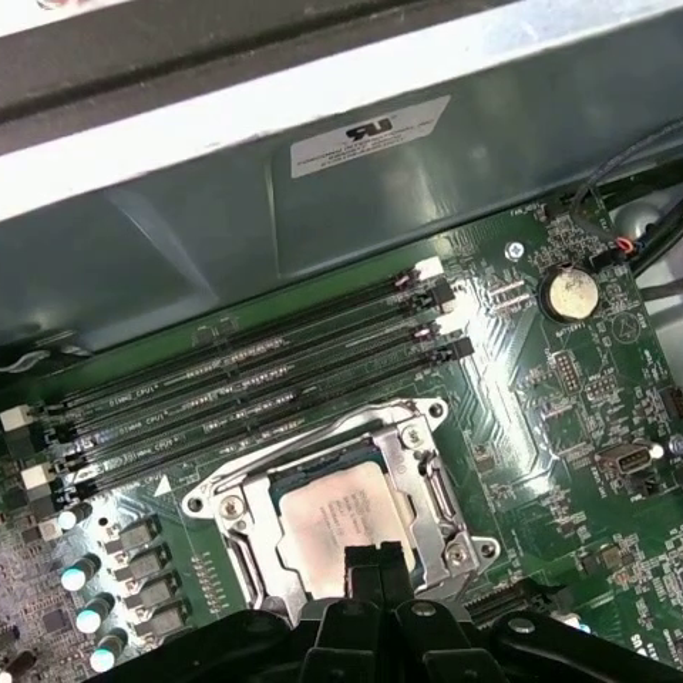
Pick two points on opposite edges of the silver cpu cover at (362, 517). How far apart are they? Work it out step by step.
Actual size ~ 8.1 cm
Opposite edges: (233, 565), (448, 486)
Size in the image = sqrt((448 - 233)**2 + (565 - 486)**2) = 229 px
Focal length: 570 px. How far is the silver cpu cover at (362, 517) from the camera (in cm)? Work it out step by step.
Distance = focal length * actual size / size in the image = 570 * 8.1 / 229 = 20.2 cm
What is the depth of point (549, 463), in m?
0.216
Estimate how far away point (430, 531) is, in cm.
20.3
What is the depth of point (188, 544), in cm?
20.0
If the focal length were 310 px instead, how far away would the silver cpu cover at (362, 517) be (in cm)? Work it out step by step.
Distance = focal length * actual size / size in the image = 310 * 8.1 / 229 = 11.0 cm
